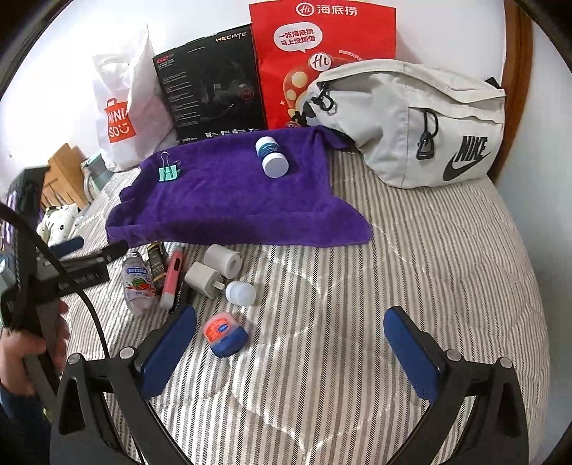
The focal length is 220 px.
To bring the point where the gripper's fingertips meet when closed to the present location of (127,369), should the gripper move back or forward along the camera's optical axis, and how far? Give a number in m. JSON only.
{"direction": "back", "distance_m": 0.076}

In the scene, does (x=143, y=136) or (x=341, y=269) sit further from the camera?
(x=143, y=136)

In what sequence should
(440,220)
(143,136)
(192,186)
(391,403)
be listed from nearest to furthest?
(391,403), (440,220), (192,186), (143,136)

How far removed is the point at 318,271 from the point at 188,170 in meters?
0.300

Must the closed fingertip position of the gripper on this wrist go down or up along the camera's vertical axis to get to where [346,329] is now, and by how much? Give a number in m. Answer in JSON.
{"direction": "down", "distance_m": 0.042}

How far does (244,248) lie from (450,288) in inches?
9.44

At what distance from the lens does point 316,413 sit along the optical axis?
0.143 meters

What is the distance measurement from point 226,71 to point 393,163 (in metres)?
0.320

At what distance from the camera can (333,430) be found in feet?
0.434

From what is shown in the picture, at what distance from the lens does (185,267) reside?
24.0 cm

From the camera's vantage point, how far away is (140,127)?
0.330 metres

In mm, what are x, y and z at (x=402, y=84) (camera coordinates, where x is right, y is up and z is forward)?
(128, 183, 179)

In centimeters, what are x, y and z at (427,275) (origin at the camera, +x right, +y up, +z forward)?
(15.0, -3.5, 20.6)

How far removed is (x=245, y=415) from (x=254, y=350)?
0.210ft

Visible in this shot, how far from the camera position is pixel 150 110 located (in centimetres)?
32.5

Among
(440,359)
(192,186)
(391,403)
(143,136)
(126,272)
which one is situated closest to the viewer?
(440,359)

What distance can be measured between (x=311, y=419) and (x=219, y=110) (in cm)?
48.6

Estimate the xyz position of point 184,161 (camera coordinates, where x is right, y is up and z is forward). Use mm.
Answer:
(-203, 157, 368)

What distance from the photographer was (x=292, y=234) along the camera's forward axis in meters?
0.232

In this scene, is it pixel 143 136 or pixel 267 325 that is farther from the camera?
pixel 143 136

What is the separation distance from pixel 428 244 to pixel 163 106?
1.771 feet

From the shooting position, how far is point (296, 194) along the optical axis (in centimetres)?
28.6

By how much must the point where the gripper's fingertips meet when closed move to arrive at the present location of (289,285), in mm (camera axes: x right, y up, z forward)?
(-2, -6, 88)

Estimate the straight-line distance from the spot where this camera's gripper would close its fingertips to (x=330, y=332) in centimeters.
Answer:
8.0

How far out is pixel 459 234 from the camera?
0.757ft

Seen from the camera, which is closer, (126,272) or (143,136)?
(126,272)

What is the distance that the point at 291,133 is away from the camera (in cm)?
33.8
